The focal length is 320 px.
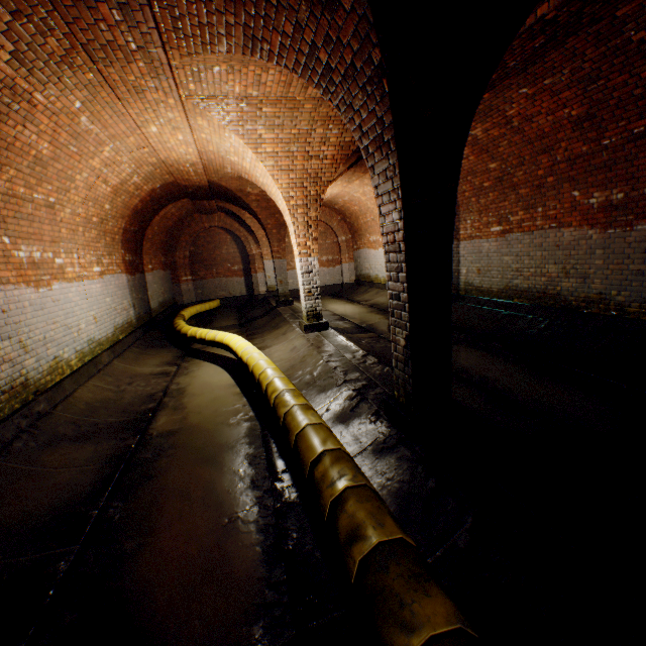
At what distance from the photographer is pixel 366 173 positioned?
10477 mm

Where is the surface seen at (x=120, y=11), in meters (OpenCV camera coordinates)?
(-1.90, -2.92, 3.03)

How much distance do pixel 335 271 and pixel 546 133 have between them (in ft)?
42.2

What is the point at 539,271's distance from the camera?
718 cm

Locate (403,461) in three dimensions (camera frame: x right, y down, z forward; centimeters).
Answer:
(73, 126, 293)

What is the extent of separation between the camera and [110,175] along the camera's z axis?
677 centimetres

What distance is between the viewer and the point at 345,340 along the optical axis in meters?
6.92

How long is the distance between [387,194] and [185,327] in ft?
25.0

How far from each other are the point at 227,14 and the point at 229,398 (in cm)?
510

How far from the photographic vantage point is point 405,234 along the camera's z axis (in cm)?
279

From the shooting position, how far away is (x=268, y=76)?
4559mm

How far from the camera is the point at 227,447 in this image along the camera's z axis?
4223 millimetres

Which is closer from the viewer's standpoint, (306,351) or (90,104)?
(90,104)

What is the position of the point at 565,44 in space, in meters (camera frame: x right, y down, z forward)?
(3.34, -3.83, 4.45)

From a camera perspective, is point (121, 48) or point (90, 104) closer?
point (121, 48)

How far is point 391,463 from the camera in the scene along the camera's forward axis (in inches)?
118

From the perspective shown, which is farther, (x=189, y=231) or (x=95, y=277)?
(x=189, y=231)

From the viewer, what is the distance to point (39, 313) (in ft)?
16.9

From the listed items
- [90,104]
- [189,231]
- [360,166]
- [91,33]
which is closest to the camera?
[91,33]

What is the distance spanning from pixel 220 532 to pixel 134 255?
9878mm

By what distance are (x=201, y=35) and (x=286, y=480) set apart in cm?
477

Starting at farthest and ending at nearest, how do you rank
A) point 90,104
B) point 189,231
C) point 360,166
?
point 189,231 > point 360,166 > point 90,104

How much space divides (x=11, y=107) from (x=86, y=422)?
414 centimetres
